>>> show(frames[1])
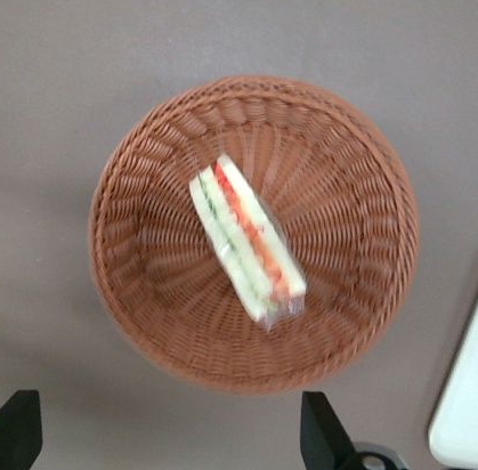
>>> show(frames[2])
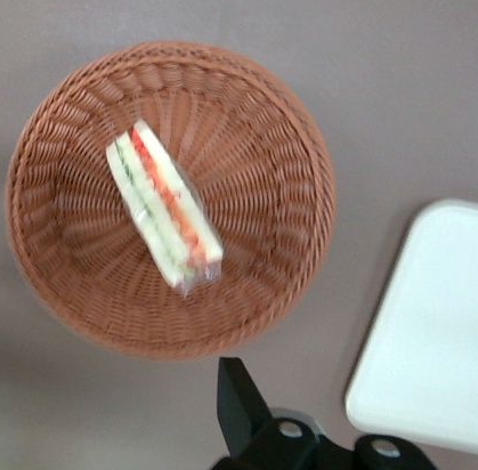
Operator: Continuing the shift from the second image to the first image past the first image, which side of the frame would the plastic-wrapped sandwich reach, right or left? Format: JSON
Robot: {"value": "right"}
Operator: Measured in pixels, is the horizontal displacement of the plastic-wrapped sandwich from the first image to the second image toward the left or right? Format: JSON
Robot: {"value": "left"}
